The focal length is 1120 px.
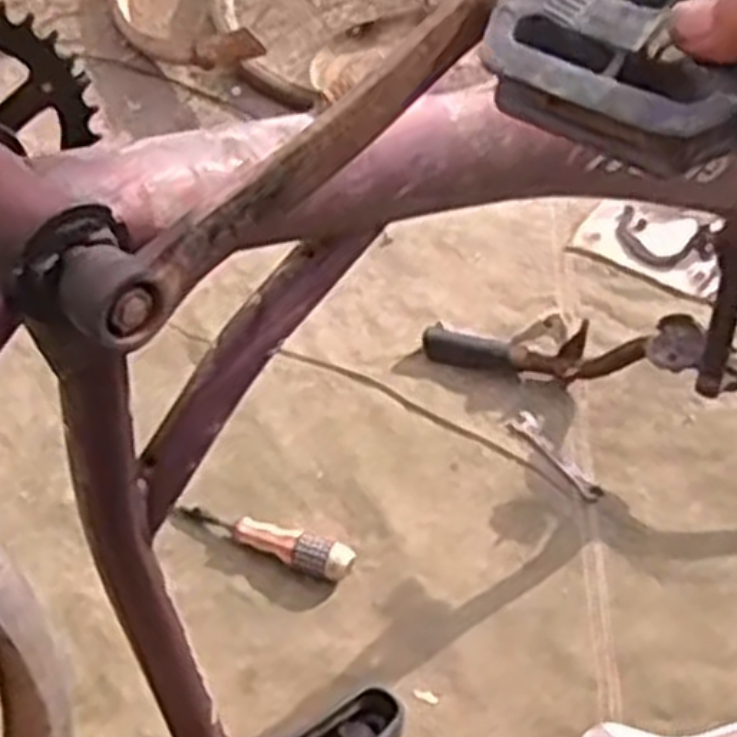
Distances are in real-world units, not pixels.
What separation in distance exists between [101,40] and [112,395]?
1.281m

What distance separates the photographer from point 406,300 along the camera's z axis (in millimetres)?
1235

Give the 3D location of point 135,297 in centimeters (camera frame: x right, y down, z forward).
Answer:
(-7.4, -2.2, 35.2)

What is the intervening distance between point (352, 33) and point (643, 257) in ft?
1.735

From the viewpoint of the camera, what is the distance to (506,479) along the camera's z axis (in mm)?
1061

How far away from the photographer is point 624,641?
942 mm

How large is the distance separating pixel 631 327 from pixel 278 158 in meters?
0.925

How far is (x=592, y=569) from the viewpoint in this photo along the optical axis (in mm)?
1007

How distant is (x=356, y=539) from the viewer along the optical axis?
1.028 m

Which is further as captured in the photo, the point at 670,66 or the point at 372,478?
the point at 372,478

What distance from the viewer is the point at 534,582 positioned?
0.984m

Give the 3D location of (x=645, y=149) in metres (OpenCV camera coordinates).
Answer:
(0.081, -0.064, 0.332)

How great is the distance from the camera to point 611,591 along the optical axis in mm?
988

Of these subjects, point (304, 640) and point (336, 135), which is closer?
point (336, 135)

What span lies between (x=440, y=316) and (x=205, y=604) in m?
0.420

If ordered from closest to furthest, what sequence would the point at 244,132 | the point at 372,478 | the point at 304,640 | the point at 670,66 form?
the point at 670,66
the point at 244,132
the point at 304,640
the point at 372,478

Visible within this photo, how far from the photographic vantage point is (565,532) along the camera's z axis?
1.026m

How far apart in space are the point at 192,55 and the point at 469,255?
50.5 cm

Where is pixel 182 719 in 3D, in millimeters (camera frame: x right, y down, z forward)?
(-102, 192, 617)

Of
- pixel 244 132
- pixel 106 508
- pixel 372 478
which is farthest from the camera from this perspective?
pixel 372 478

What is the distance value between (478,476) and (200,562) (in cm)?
27.1

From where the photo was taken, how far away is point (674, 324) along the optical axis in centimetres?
102.2

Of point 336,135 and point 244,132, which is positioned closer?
point 336,135
